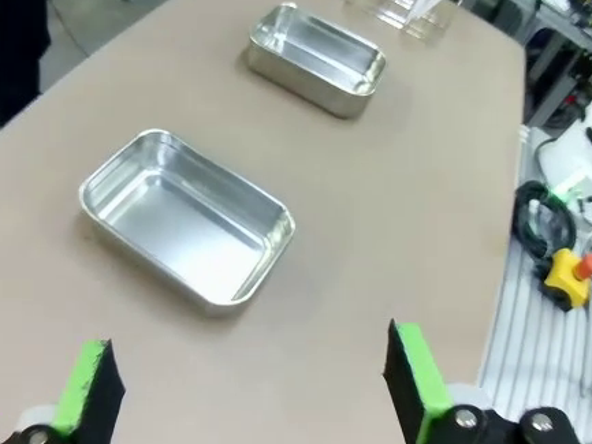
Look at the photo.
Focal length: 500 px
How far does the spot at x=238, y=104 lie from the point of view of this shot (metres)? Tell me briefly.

The z-distance from the camera to the spot at x=238, y=104 is 0.613 metres.

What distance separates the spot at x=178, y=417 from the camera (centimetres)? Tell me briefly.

The spot at x=178, y=417 appears at a camera distance of 39.4 centimetres.

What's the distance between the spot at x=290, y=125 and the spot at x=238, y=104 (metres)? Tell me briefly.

Measured in 3D, the distance from the spot at x=290, y=125 to the spot at x=238, y=104 is 0.071 metres.

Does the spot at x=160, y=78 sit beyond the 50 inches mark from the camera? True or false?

False.

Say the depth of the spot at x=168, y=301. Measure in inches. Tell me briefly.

The spot at x=168, y=301 lies at roughly 17.7 inches from the camera.

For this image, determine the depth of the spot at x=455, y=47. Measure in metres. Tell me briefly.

Seen from the camera, the spot at x=455, y=47 lies at a depth of 0.875 metres.

